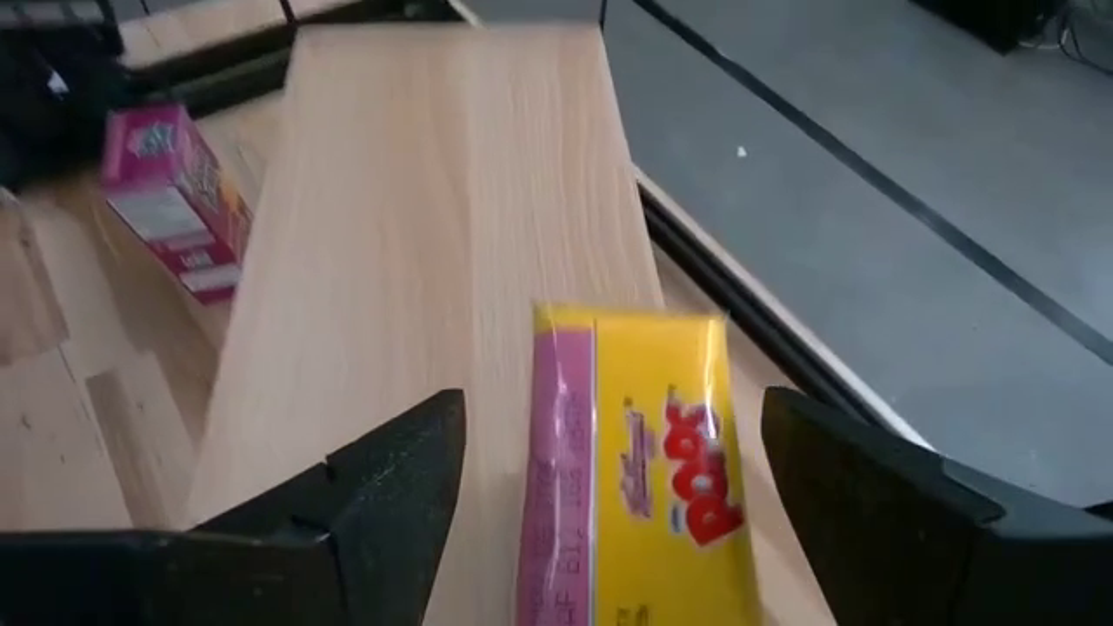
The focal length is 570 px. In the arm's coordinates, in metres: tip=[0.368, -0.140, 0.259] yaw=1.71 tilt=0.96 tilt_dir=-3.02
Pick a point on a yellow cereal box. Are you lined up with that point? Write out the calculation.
Yellow cereal box: pixel (635, 559)
Going straight down, the gripper lands at: (623, 408)
Gap right in the image ≈ 0.001 m
Gap up in the image ≈ -0.027 m
Image right, in the arm's axes = (cos(yaw), sin(yaw)) = (cos(1.71), sin(1.71)) = (-0.139, 0.990)
Image up, in the arm's axes = (-sin(yaw), cos(yaw)) = (-0.990, -0.139)
Move = gap right × image right + gap up × image up = 0.001 × (-0.139, 0.990) + (-0.027) × (-0.990, -0.139) = (0.027, 0.005) m
Goal = tip + move = (0.368, -0.140) + (0.027, 0.005) = (0.395, -0.135) m
Length of the move = √(0.027² + 0.005²) = 0.027 m
Lined up (within 0.02 m)? 0.027 ≥ 0.02, so no
